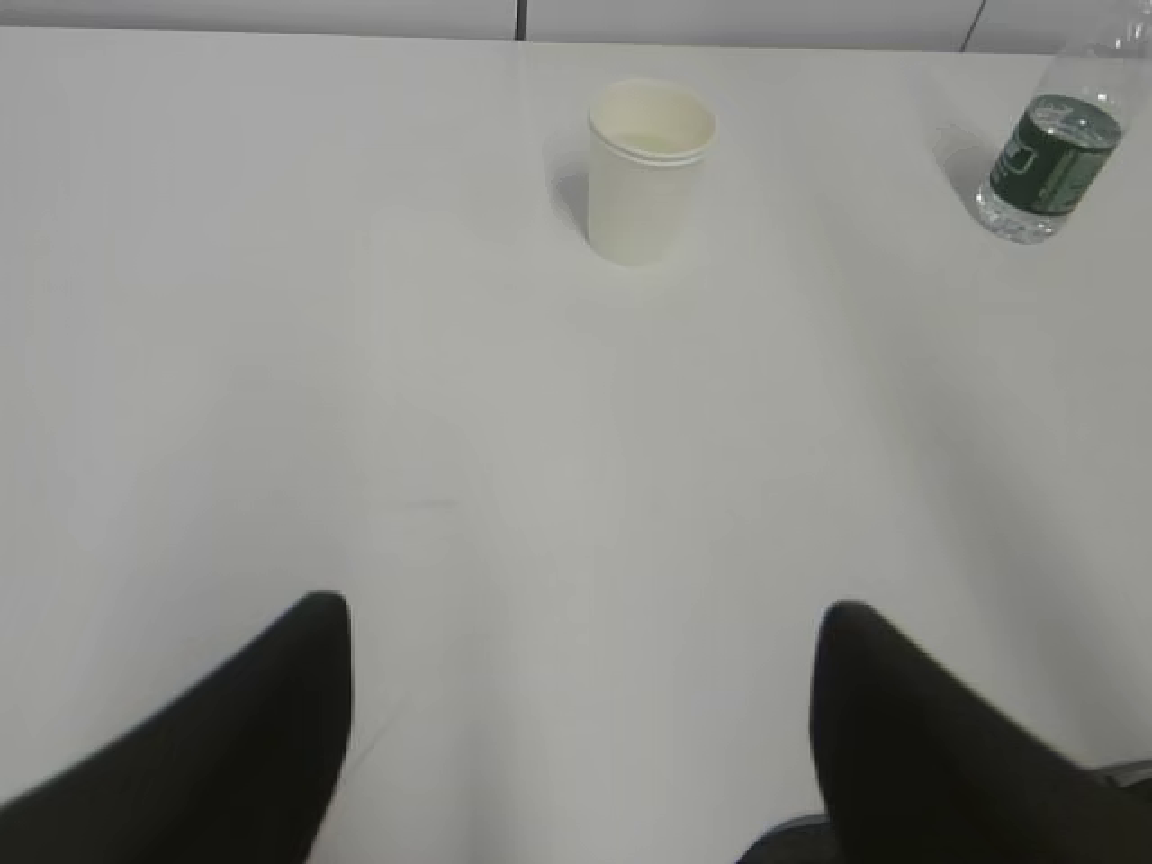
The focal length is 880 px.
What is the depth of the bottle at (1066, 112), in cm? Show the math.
Real span ≈ 5.3 cm
Endpoints: (1036, 95), (1118, 143)
Span in pixels = sqrt((1118 - 1036)^2 + (143 - 95)^2) = 95 px
Depth = focal length * real span / span in pixels = 880 * 5.3 / 95 = 49.1 cm
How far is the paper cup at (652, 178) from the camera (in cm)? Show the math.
Real span ≈ 9.8 cm
Endpoints: (652, 81), (652, 260)
Span in pixels = 260 - 81 = 179 px
Depth = focal length * real span / span in pixels = 880 * 9.8 / 179 = 48.2 cm
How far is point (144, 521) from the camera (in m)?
0.384
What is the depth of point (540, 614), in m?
0.375
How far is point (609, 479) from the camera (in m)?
0.424
